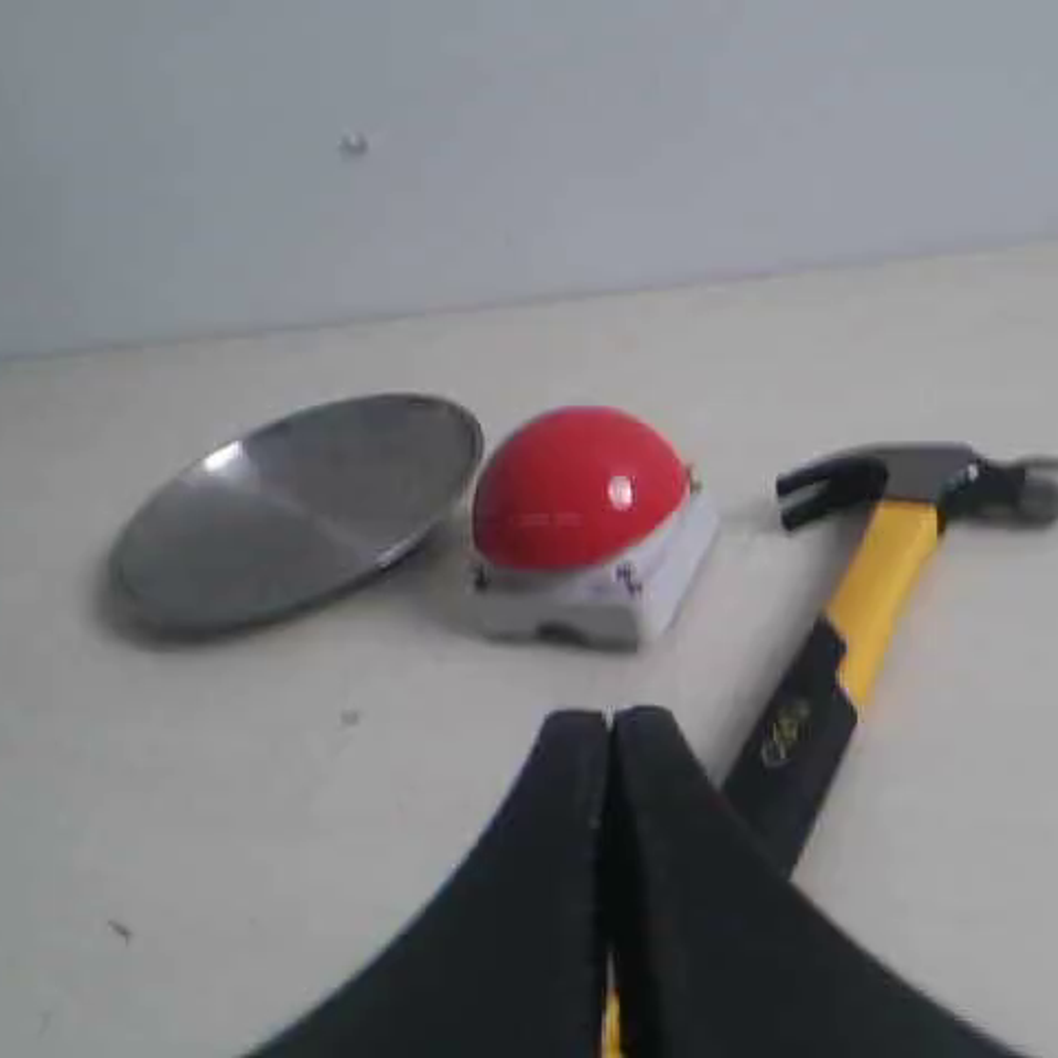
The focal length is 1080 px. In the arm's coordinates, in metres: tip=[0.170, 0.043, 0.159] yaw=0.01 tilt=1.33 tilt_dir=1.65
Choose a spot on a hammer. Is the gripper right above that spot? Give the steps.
Hammer: pixel (871, 594)
Spot straight below the gripper: below the picture
Gap right in the picture ≈ 0.057 m
Gap up in the picture ≈ 0.221 m
Picture right, in the arm's axes = (cos(yaw), sin(yaw)) = (cos(0.01), sin(0.01)) = (1.000, 0.010)
Picture up, in the arm's axes = (-sin(yaw), cos(yaw)) = (-0.010, 1.000)
Move = gap right × picture right + gap up × picture up = 0.057 × (1.000, 0.010) + 0.221 × (-0.010, 1.000) = (0.055, 0.222) m
Goal = tip + move = (0.170, 0.043) + (0.055, 0.222) = (0.225, 0.265) m
Length of the move = √(0.055² + 0.222²) = 0.229 m
Lined up (within 0.02 m)? 0.229 ≥ 0.02, so no
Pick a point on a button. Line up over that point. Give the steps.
Button: pixel (574, 488)
Spot straight below the gripper: below the picture
Gap right in the picture ≈ -0.045 m
Gap up in the picture ≈ 0.275 m
Picture right, in the arm's axes = (cos(yaw), sin(yaw)) = (cos(0.01), sin(0.01)) = (1.000, 0.010)
Picture up, in the arm's axes = (-sin(yaw), cos(yaw)) = (-0.010, 1.000)
Move = gap right × picture right + gap up × picture up = -0.045 × (1.000, 0.010) + 0.275 × (-0.010, 1.000) = (-0.048, 0.275) m
Goal = tip + move = (0.170, 0.043) + (-0.048, 0.275) = (0.122, 0.318) m
Length of the move = √((-0.048)² + 0.275²) = 0.279 m
Lined up to begin with (within 0.02 m)? 0.279 ≥ 0.02, so no
